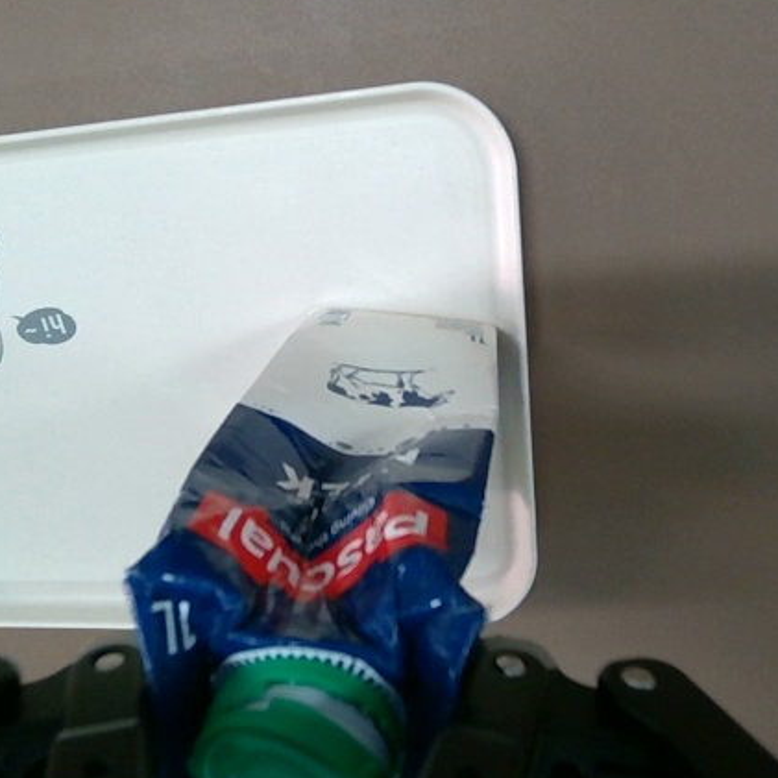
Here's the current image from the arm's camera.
Check the distance from my fingertips to the tray seen at (115,453). Answer in centimetres. Format: JSON
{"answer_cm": 19}

Locate the milk with one point. Format: JSON
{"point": [318, 518]}

